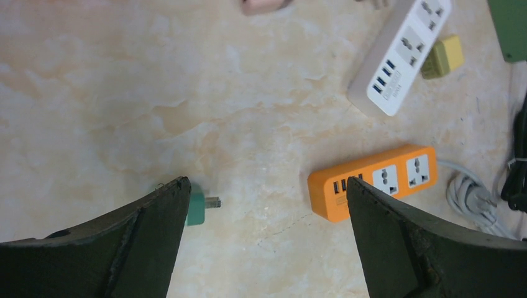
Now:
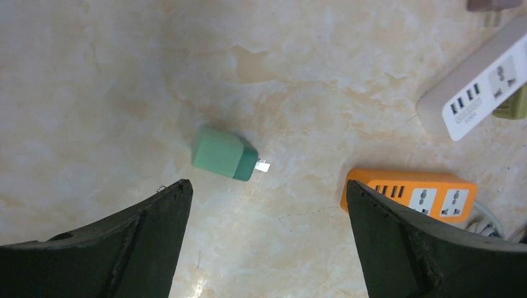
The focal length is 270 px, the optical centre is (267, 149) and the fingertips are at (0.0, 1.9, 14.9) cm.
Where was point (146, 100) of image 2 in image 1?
[89, 182]
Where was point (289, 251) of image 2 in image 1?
[280, 271]
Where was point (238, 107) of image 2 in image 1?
[178, 158]
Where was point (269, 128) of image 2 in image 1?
[214, 166]
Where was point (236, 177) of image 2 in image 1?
[190, 223]
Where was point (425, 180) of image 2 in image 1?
[382, 160]
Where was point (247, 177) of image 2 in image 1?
[202, 220]
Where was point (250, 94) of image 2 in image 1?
[184, 142]
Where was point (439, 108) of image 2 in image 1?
[364, 93]
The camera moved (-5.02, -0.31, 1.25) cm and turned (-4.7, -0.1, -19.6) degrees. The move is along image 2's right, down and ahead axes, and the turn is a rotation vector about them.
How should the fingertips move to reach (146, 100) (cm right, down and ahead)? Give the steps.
In image 1: (89, 182)
Lens distortion: small
Without the rotation = (89, 182) rotated by (4.7, 0.1, 19.6) degrees = (92, 99)
Parallax in x = 92 - 146 = -54 px
Pixels from centre = 92 - 267 = -175 px
Depth = (focal length * move right - pixels from centre * move ahead) / parallax = (270 * (-5.02) - (-175) * 1.25) / (-54) = (-1355.4 - (-218.75)) / (-54) = -1136.65 / (-54) = 21.0 cm
Right of the camera ≈ -9.6 cm
Down from the camera ≈ -3.9 cm
From the fingertips = (right, down, depth) - fingertips = (-9.6, -3.9, 21.0) - (0.0, 1.9, 14.9) = (-9.6, -5.8, 6.1) cm
Between the fingers? no
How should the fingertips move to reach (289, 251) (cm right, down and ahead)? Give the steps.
In image 1: (280, 271)
Lens distortion: small
Without the rotation = (280, 271) rotated by (4.7, 0.1, 19.6) degrees = (243, 243)
Parallax in x = 243 - 289 = -46 px
Pixels from centre = 243 - 267 = -24 px
Depth = (focal length * move right - pixels from centre * move ahead) / parallax = (270 * (-5.02) - (-24) * 1.25) / (-46) = (-1355.4 - (-30)) / (-46) = -1325.4 / (-46) = 28.8 cm
Right of the camera = (x - centre x) * depth / focal length = (289 - 267) * 28.8 / 270 = 2.3 cm
Down from the camera = (y - centre y) * depth / focal length = (251 - 149) * 28.8 / 270 = 10.9 cm
From the fingertips = (right, down, depth) - fingertips = (2.3, 10.9, 28.8) - (0.0, 1.9, 14.9) = (2.3, 9.0, 13.9) cm
Between the fingers? no
